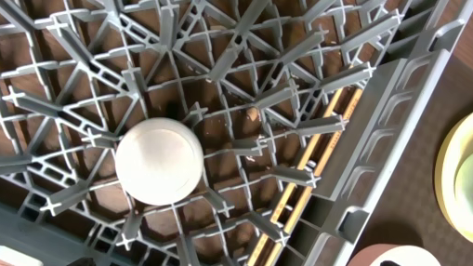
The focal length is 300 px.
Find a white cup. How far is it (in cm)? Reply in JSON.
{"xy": [159, 161], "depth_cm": 19.6}
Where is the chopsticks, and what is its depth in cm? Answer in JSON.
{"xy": [327, 152], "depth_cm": 32.6}
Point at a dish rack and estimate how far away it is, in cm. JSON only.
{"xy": [374, 112], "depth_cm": 30.3}
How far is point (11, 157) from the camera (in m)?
0.241
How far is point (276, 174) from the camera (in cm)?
30.9
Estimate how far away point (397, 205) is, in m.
0.374
